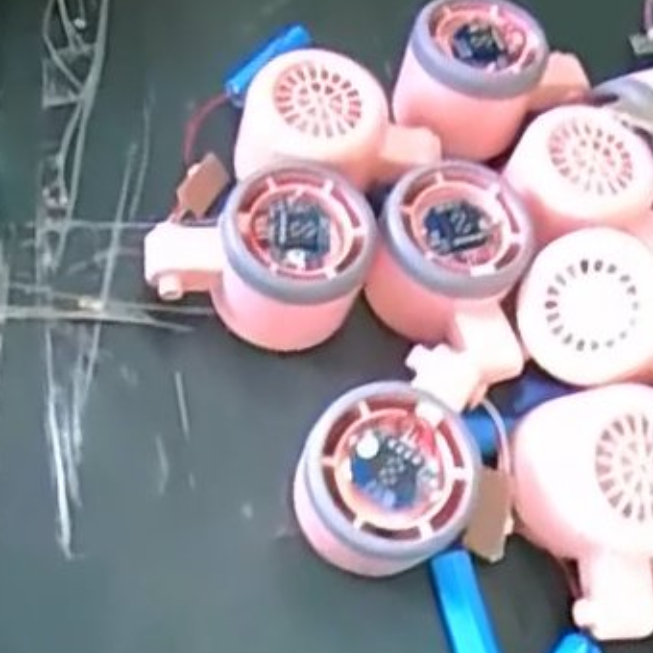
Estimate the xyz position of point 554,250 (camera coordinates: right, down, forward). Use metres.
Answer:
(0.085, -0.029, 0.419)

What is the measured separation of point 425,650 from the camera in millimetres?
396

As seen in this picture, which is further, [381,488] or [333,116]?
[333,116]

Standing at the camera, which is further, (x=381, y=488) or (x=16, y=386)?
(x=16, y=386)

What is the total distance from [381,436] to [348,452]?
0.012 meters

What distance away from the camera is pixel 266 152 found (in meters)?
0.425

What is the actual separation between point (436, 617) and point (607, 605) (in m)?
0.059

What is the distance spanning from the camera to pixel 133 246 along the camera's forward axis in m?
0.449

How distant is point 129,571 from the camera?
39.1 cm

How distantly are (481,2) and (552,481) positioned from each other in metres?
0.211

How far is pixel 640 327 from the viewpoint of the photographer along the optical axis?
40.8 cm

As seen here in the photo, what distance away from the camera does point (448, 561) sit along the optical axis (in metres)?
0.404

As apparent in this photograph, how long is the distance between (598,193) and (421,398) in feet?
0.417

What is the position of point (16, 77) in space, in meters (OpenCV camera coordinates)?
(-0.138, -0.111, 0.480)

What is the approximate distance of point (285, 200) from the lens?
0.415 m

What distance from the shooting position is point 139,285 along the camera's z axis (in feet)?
1.454

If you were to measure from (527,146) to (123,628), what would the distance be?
24.6 centimetres

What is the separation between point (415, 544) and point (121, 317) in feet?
0.495

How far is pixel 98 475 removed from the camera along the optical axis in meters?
0.408

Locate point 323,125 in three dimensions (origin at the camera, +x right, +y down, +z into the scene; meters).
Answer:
(-0.001, -0.079, 0.430)

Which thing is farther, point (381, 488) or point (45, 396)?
point (45, 396)
